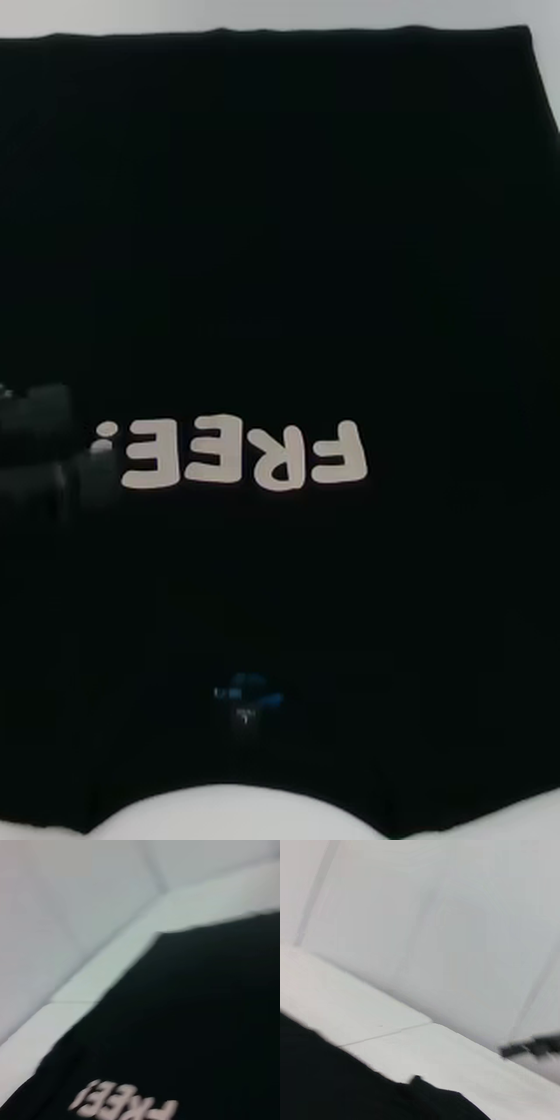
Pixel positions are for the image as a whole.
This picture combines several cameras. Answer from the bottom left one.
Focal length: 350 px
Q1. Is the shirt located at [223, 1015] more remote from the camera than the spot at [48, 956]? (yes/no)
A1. No

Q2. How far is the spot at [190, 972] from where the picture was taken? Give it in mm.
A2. Roughly 677 millimetres

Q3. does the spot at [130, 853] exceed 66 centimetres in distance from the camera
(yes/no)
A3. Yes

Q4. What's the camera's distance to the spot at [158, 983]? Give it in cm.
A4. Roughly 71 centimetres

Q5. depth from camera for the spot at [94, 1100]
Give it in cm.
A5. Roughly 49 centimetres

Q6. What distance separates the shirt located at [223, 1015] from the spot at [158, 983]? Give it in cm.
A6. Roughly 22 centimetres

